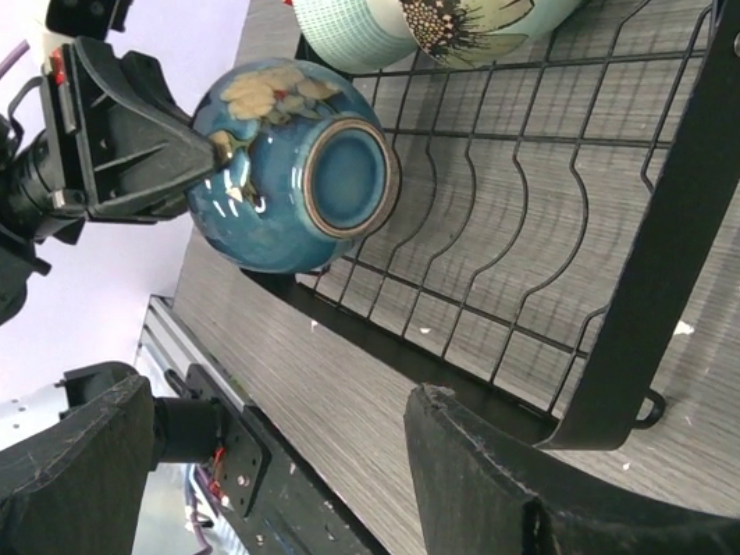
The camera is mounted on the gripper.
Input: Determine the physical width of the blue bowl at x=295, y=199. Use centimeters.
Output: ~9.3 cm
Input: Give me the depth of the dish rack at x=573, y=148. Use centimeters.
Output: ~29.9 cm
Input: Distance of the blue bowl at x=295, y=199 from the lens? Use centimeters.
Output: ~29.8 cm
